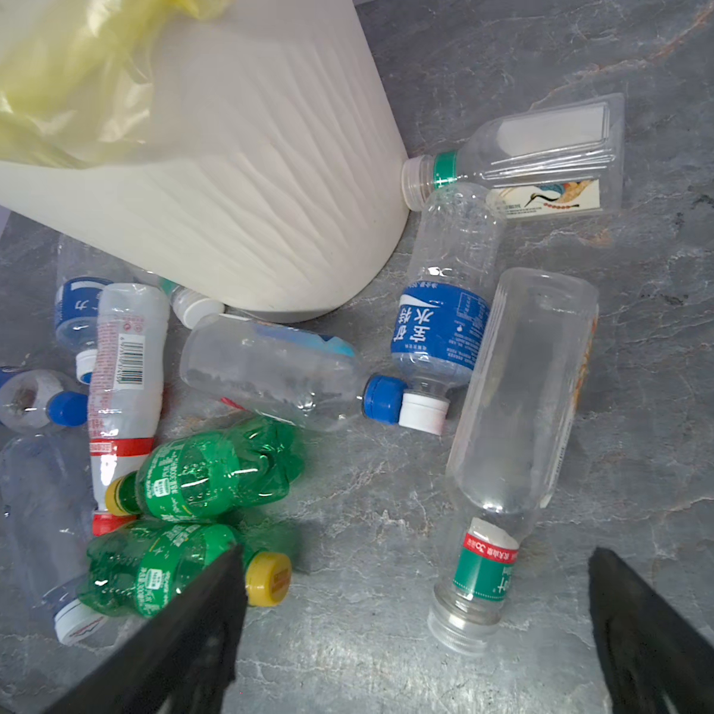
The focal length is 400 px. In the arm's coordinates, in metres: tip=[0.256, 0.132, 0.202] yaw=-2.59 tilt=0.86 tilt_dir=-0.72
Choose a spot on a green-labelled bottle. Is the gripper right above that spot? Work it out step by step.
Green-labelled bottle: at (512, 408)
Going straight down, the gripper lands at: (495, 527)
Offset right in the picture ≈ 0.016 m
Offset up in the picture ≈ 0.058 m
Picture right, in the arm's axes = (cos(yaw), sin(yaw)) = (cos(-2.59), sin(-2.59)) = (-0.852, -0.524)
Picture up, in the arm's axes = (-sin(yaw), cos(yaw)) = (0.524, -0.852)
Move = offset right × picture right + offset up × picture up = 0.016 × (-0.852, -0.524) + 0.058 × (0.524, -0.852) = (0.017, -0.058) m
Goal = tip + move = (0.256, 0.132) + (0.017, -0.058) = (0.273, 0.074) m
Length of the move = √(0.017² + (-0.058)²) = 0.060 m
Lined up (within 0.02 m)? 0.060 ≥ 0.02, so no
